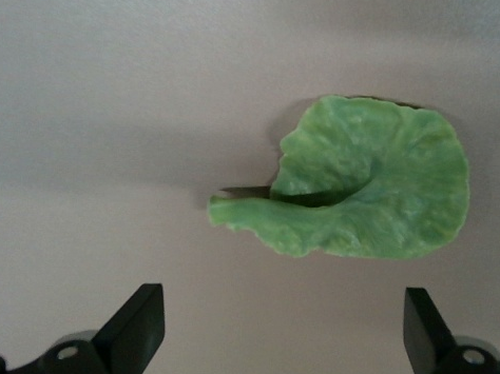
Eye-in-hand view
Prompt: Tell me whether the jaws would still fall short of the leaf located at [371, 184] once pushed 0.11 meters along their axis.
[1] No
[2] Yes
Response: 1

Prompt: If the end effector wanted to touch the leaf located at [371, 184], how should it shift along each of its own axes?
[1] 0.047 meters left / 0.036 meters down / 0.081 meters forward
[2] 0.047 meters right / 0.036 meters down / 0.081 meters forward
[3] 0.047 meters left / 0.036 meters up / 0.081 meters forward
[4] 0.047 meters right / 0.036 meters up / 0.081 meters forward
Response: 4

